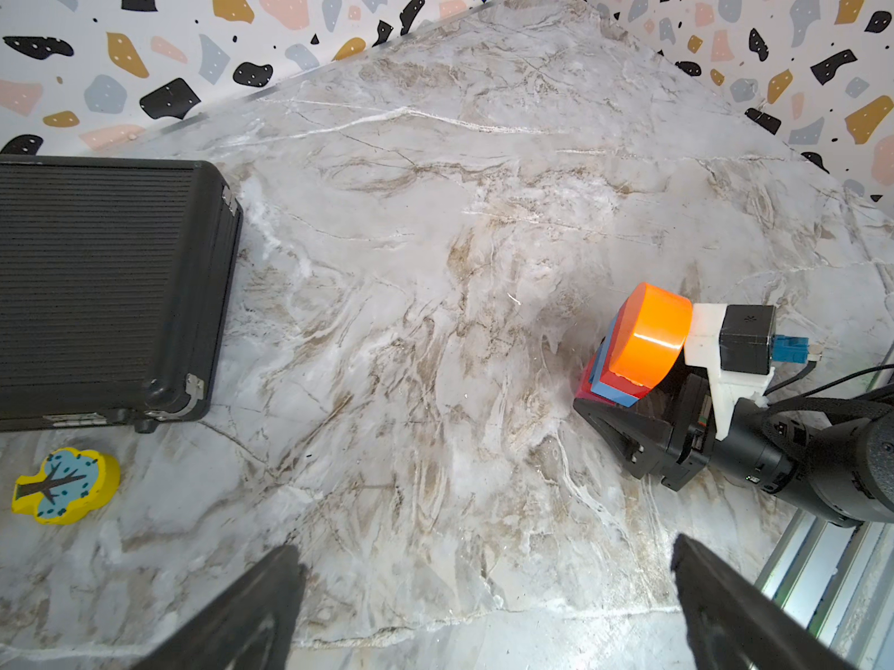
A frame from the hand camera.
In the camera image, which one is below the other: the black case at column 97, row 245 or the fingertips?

the fingertips

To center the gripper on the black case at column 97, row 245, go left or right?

left

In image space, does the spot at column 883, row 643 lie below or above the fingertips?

below

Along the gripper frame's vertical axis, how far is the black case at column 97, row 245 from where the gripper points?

up 2.4 centimetres

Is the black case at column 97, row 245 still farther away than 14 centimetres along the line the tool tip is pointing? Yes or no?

yes

